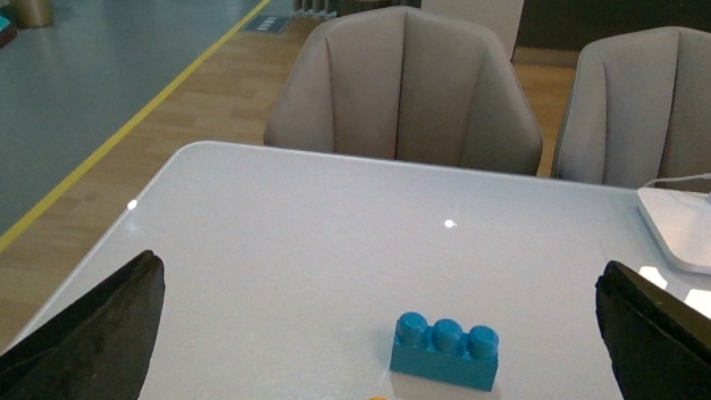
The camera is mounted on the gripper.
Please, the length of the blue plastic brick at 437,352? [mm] 91 mm
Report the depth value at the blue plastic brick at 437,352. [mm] 465 mm
